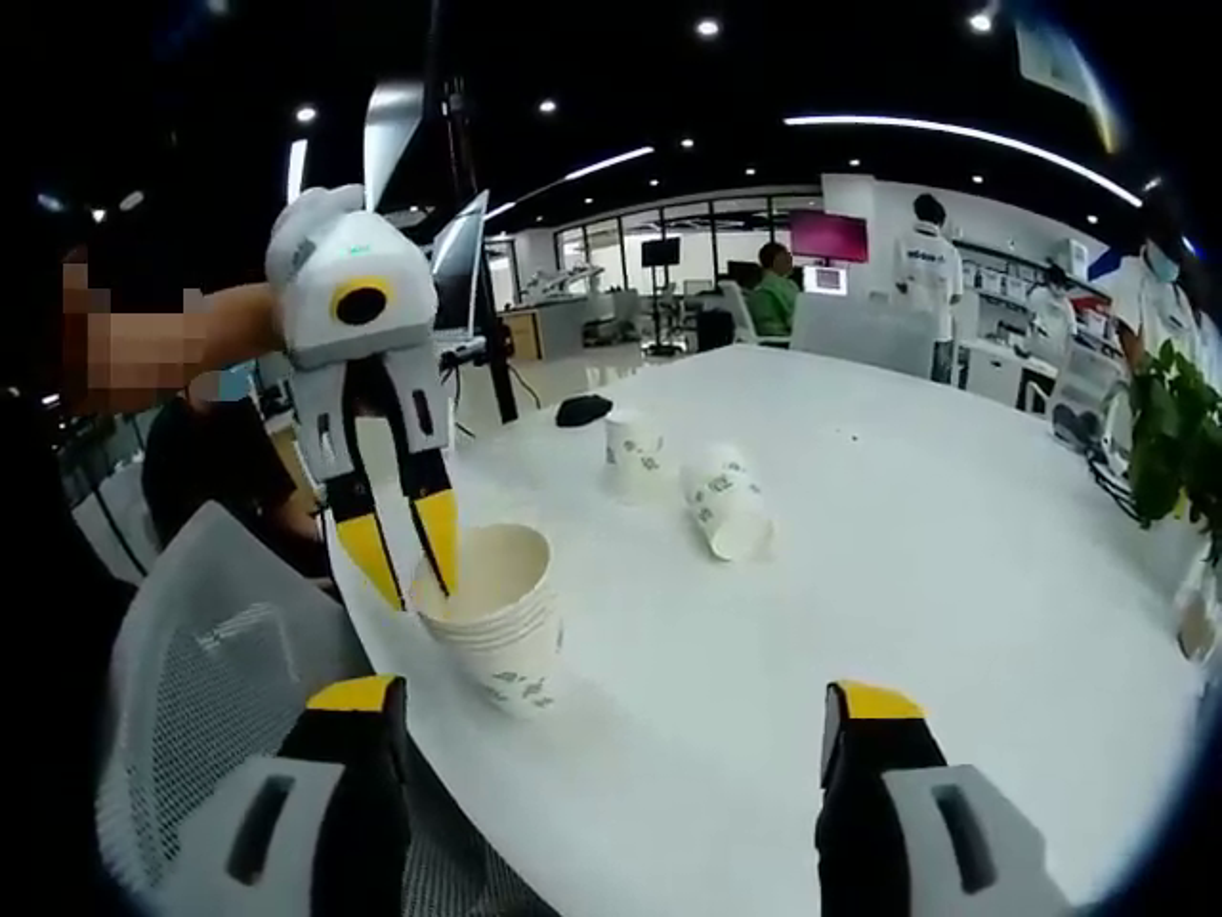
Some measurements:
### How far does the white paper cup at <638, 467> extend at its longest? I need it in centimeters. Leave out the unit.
8.9

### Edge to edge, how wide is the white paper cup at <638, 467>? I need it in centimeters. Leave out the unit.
6.2

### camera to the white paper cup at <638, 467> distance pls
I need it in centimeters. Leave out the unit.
39.6

